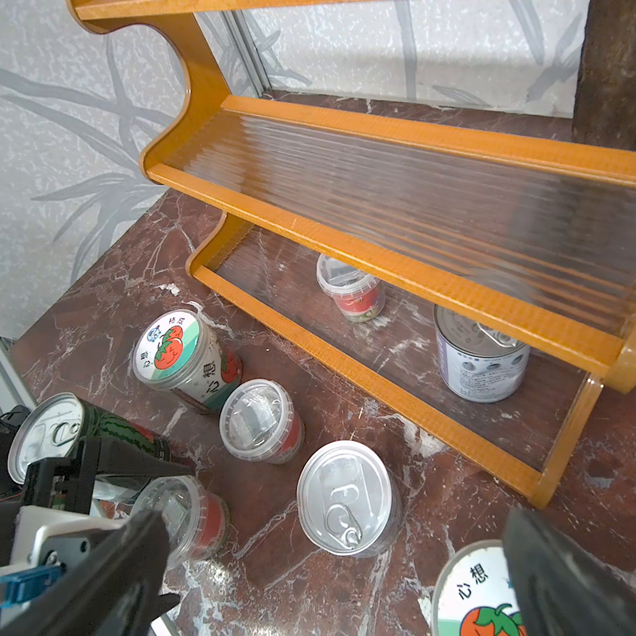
The separation between the fingertips and the watermelon tin at pixel (56, 435) measures 334 mm.
